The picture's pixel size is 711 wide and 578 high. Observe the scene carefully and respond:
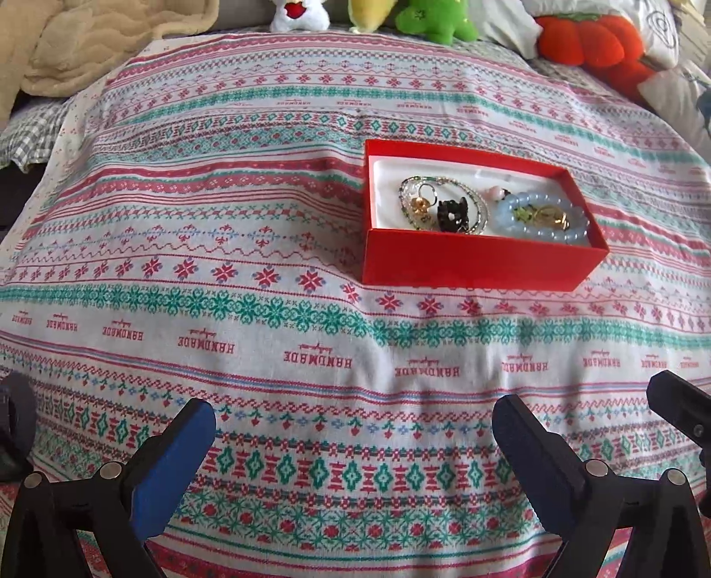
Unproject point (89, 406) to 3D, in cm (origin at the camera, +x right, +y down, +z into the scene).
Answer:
(-16.0, 6.5, 13.6)

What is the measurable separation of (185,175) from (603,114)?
523 mm

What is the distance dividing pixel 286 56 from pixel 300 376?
0.365 m

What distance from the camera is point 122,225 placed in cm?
18.9

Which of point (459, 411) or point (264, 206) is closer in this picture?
point (459, 411)

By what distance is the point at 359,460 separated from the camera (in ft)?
0.455

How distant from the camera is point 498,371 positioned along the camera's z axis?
16.5 centimetres

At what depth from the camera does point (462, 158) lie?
200mm

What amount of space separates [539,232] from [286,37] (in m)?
0.383

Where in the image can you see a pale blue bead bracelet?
(545, 233)

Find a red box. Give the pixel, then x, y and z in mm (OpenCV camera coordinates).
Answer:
[479, 262], at (68, -19, 170)

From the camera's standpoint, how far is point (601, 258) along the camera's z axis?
6.31 inches

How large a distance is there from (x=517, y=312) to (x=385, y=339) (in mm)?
84

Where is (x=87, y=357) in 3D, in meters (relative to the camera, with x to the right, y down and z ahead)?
(-0.171, 0.038, 0.150)

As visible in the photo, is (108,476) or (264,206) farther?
(264,206)

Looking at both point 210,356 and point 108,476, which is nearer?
point 108,476

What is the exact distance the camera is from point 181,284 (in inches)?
6.62

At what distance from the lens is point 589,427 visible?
0.145 meters

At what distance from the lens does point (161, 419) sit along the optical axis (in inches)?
5.48

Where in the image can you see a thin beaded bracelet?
(481, 214)
